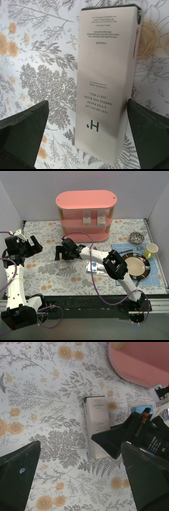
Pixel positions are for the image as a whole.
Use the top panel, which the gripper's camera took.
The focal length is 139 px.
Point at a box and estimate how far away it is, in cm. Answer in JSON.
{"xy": [107, 84], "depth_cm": 13.7}
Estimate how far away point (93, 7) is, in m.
0.166
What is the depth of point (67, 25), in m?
0.191
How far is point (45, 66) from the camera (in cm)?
23.1
